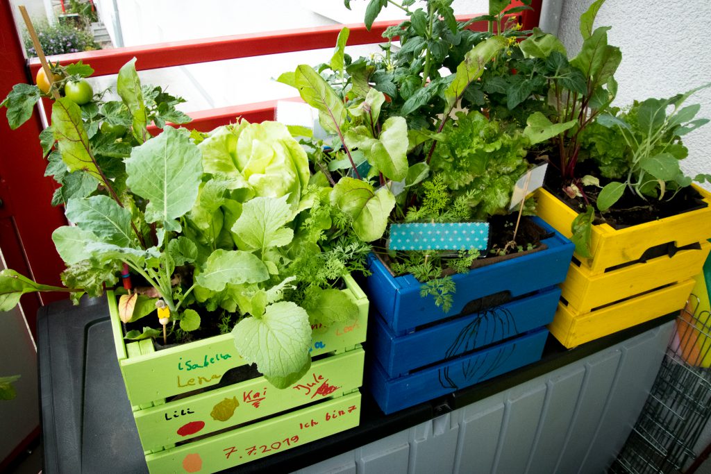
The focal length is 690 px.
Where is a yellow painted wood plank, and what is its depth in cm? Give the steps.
Location: (618, 315)
Opposite edges: (553, 333), (690, 291)
Span in pixels = √((690 - 553)² + (333 - 291)²) = 143 px
Physical span ≈ 25.5 cm
Depth = focal length × physical span / span in pixels = 690 × 25.5 / 143 = 123.0 cm
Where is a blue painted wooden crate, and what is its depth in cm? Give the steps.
Location: (469, 284)
Opposite edges: (372, 305), (569, 259)
Span in pixels = √((569 - 372)² + (305 - 259)²) = 202 px
Physical span ≈ 30.1 cm
Depth = focal length × physical span / span in pixels = 690 × 30.1 / 202 = 102.8 cm
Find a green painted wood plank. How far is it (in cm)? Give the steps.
Location: (219, 357)
Opposite edges: (126, 381), (366, 319)
Span in pixels = √((366 - 126)² + (381 - 319)²) = 248 px
Physical span ≈ 31.8 cm
Depth = focal length × physical span / span in pixels = 690 × 31.8 / 248 = 88.5 cm
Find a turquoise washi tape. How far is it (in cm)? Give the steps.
Location: (439, 236)
Opposite edges: (390, 237), (487, 235)
Span in pixels = √((487 - 390)² + (237 - 235)²) = 97 px
Physical span ≈ 14.2 cm
Depth = focal length × physical span / span in pixels = 690 × 14.2 / 97 = 101.0 cm
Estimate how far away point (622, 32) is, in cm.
155.7
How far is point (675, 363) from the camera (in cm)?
145.1
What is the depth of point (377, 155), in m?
0.940
